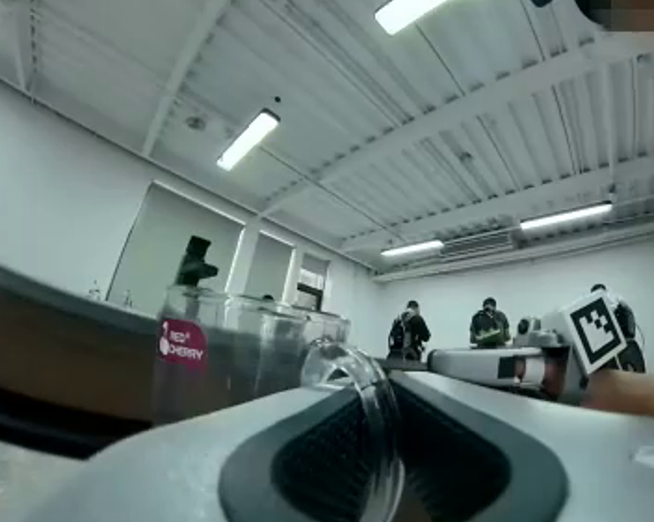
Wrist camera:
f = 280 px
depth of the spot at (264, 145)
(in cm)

It's roughly 320.3 cm from the lens.

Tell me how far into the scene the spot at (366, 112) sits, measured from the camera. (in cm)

245.3 cm, roughly.

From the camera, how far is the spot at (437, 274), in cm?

Estimated at 520.2 cm.

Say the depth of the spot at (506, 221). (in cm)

It's about 374.3 cm away.

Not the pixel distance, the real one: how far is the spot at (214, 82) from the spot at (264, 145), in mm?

About 959 mm.

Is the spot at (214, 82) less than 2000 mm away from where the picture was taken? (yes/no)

no

